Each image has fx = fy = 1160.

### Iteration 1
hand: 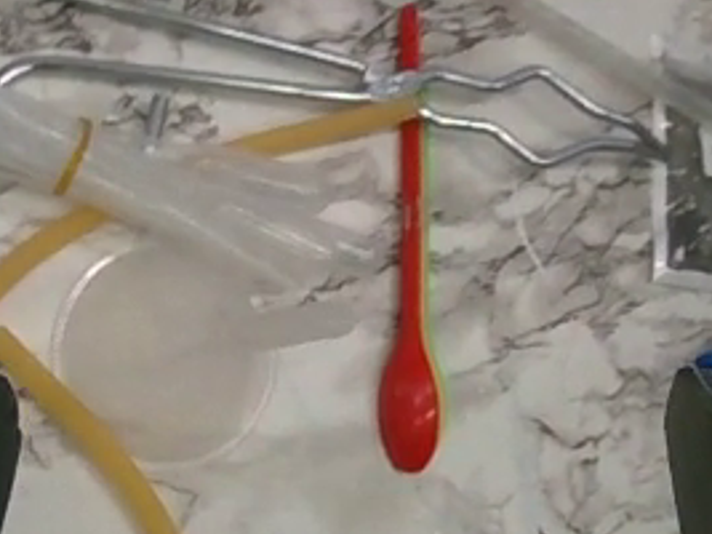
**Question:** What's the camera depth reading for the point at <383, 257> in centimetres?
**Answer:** Approximately 35.7 centimeters.


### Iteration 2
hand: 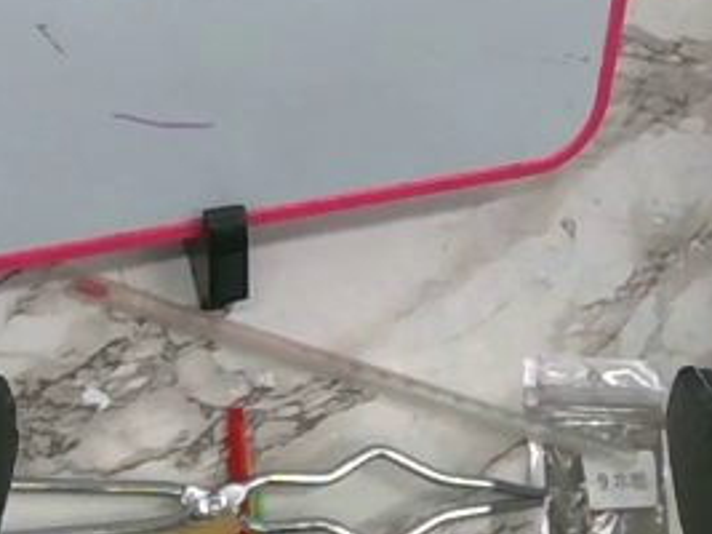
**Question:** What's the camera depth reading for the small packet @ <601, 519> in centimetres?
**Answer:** Approximately 40.6 centimeters.

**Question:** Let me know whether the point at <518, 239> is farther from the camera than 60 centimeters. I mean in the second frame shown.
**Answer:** No.


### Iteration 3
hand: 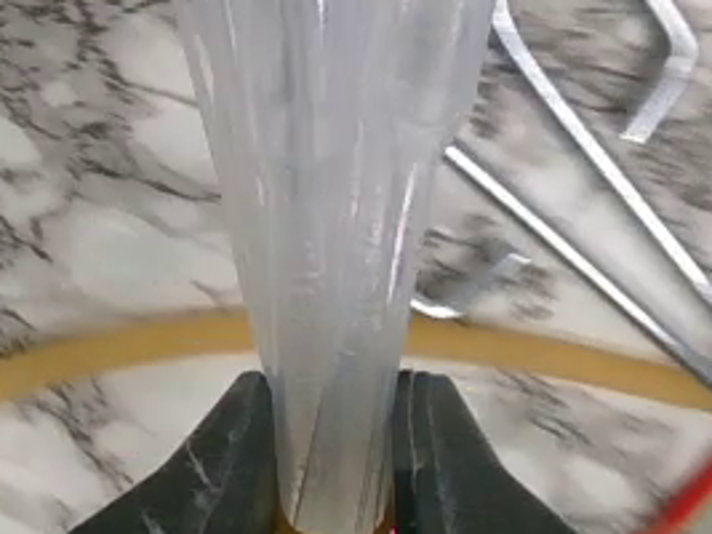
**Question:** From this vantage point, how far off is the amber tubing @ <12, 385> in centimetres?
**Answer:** Approximately 20.9 centimeters.

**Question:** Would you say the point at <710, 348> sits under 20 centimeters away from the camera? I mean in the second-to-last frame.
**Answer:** No.


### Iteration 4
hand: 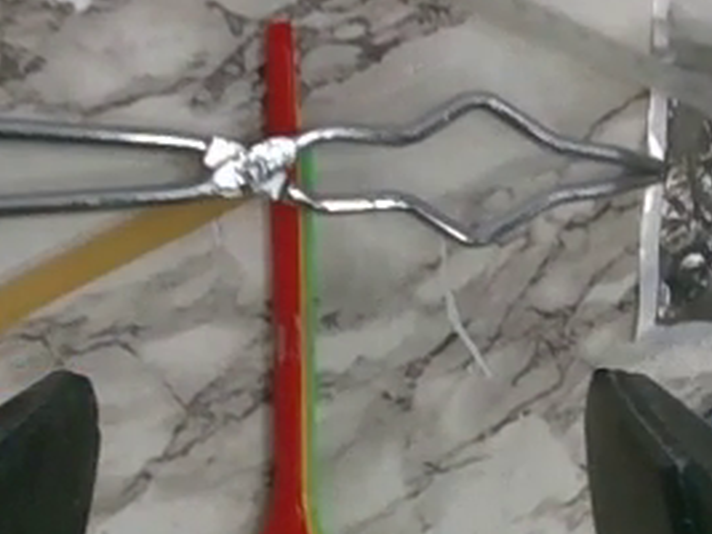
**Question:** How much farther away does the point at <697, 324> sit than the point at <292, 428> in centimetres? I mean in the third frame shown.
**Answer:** Approximately 11.1 centimeters.

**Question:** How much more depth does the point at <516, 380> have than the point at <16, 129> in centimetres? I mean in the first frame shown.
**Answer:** Approximately 6.6 centimeters.

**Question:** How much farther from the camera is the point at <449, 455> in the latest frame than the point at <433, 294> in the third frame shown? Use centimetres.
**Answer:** 5.8 centimeters.

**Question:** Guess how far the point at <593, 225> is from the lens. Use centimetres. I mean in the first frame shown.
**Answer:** Approximately 39.8 centimeters.

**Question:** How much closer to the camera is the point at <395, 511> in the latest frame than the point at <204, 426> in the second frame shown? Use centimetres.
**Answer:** 9.5 centimeters.

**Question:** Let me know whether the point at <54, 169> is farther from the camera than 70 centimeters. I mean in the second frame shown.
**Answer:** No.

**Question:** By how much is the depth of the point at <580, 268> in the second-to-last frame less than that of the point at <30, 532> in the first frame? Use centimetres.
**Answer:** 6.4 centimeters.

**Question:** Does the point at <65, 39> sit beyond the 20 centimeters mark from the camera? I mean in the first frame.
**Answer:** Yes.

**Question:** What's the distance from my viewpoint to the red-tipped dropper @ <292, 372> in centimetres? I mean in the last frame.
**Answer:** Approximately 25.7 centimeters.

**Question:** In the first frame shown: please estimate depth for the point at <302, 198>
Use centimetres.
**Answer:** Approximately 34.6 centimeters.

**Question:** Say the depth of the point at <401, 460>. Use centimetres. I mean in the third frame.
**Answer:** Approximately 11.3 centimeters.

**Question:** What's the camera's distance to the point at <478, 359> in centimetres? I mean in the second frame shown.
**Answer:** Approximately 41.1 centimeters.

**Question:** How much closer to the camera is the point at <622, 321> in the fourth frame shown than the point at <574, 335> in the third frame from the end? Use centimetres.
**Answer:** 12.2 centimeters.

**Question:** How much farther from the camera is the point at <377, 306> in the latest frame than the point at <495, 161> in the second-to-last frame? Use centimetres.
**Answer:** 5.1 centimeters.

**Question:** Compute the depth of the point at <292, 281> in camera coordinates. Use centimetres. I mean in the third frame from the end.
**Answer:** Approximately 39.5 centimeters.

